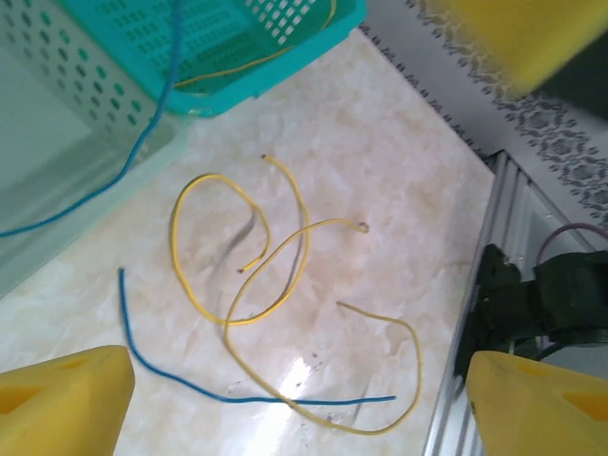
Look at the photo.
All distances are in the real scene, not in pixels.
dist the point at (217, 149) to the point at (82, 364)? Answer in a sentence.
The real-world distance between the point at (217, 149) and the point at (82, 364) is approximately 28.5 cm.
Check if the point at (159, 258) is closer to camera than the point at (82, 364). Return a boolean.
False
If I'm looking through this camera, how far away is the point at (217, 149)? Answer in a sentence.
In this image, the depth of the point at (217, 149) is roughly 34.4 cm.
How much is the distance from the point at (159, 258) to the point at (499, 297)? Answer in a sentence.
The distance of the point at (159, 258) from the point at (499, 297) is about 37.4 cm.
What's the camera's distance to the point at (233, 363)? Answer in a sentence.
The depth at the point at (233, 363) is 28.7 cm.
